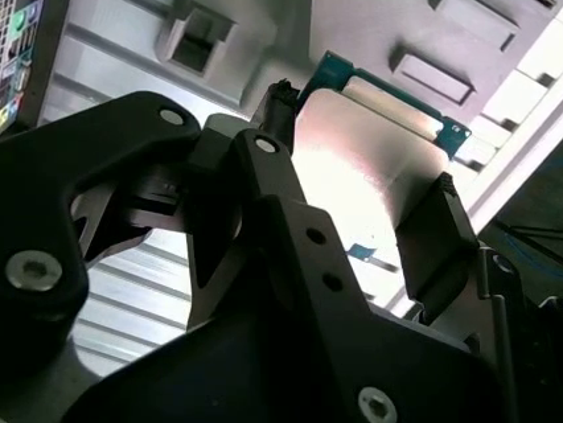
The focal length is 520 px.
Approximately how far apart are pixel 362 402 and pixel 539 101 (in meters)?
0.36

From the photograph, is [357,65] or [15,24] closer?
[15,24]

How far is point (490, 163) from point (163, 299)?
0.31 metres

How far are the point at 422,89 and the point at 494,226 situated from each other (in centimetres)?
122.9

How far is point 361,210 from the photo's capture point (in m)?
0.15

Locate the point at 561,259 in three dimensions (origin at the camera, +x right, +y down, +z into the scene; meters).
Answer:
(0.677, 0.117, 1.231)

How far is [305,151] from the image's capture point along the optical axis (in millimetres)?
145

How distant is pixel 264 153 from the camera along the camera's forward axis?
0.11m

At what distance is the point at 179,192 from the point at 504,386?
0.07 metres

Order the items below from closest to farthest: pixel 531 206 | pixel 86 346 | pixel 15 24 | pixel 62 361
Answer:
pixel 62 361
pixel 15 24
pixel 86 346
pixel 531 206

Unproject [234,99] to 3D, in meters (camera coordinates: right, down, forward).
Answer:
(-0.033, -0.080, 0.372)

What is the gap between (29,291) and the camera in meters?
0.06

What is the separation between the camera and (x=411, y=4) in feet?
1.05

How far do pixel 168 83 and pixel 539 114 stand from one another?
0.875 feet

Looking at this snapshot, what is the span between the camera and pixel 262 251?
0.297ft

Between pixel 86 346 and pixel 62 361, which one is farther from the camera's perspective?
pixel 86 346

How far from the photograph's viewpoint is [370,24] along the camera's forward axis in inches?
12.91

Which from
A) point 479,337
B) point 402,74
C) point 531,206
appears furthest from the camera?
point 531,206

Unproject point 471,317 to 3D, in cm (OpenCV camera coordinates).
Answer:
(3.9, 2.2, 10.5)

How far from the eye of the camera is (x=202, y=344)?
0.07 meters

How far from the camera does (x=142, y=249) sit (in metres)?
0.46

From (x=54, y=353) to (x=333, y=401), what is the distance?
0.04 metres

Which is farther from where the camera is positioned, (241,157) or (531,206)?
(531,206)
